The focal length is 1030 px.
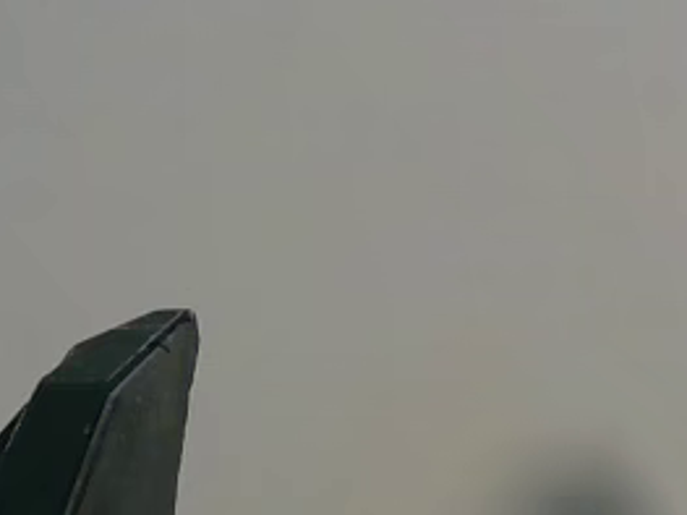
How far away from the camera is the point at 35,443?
9.4 cm

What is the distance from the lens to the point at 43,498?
8.8cm

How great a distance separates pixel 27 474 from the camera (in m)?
0.091

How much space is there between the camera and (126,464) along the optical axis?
0.336 feet

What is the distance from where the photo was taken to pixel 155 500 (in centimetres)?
11.2

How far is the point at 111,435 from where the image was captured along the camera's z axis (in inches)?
3.87

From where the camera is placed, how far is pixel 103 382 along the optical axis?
10.3 centimetres
